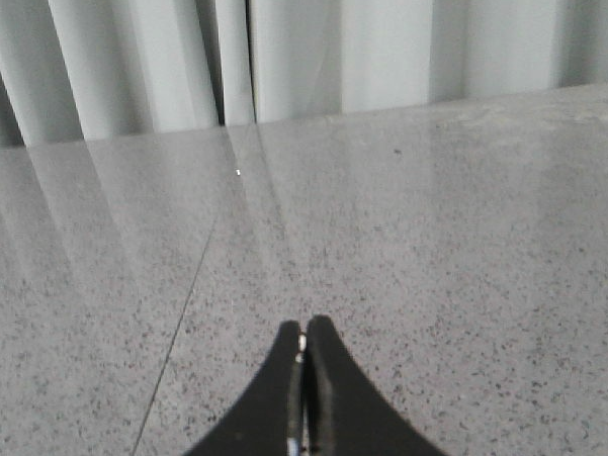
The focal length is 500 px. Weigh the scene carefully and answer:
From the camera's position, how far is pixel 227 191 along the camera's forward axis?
456mm

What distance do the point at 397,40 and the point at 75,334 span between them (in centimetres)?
54.6

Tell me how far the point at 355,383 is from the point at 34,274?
32.9 centimetres

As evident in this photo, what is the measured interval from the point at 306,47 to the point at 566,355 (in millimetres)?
543

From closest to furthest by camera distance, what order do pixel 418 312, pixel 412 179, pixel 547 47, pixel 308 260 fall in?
pixel 418 312, pixel 308 260, pixel 412 179, pixel 547 47

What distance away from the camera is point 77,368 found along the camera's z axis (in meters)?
0.25

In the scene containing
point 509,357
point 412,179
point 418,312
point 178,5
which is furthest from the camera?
point 178,5

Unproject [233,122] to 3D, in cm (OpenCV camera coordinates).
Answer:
(-9.8, -14.6, 68.8)

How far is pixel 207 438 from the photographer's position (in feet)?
0.23

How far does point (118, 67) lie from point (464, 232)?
1.768 feet

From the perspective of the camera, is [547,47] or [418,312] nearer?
[418,312]

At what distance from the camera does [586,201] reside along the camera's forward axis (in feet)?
1.19

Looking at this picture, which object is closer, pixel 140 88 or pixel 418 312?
pixel 418 312

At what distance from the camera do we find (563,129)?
51.8 centimetres

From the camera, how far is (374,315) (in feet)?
0.87

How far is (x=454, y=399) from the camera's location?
210 millimetres

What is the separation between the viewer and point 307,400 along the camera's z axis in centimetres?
8.9

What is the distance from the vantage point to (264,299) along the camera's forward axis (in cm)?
29.0

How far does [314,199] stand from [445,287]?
0.16 metres

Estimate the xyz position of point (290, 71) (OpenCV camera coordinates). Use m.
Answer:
(-0.018, -0.211, 0.669)

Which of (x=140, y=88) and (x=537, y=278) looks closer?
(x=537, y=278)

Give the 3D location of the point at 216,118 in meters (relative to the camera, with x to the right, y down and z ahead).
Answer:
(-0.121, -0.152, 0.692)

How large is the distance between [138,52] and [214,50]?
0.331 ft
